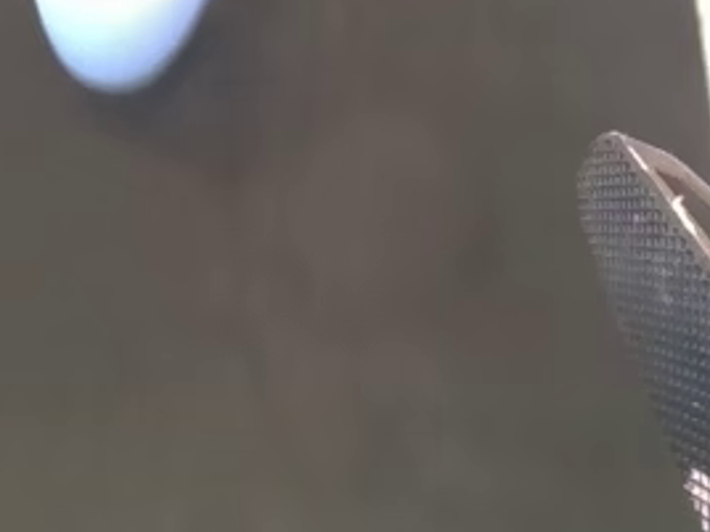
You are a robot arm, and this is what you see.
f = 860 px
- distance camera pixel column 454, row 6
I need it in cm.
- About 44.1 cm from the camera.
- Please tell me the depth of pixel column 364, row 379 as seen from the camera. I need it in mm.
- 369 mm or so.
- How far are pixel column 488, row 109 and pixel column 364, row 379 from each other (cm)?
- Best guess: 15.0 cm.
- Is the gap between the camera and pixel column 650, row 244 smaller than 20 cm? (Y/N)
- Y.
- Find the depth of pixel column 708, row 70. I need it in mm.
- 480 mm or so.
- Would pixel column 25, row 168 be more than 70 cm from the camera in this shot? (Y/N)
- N.
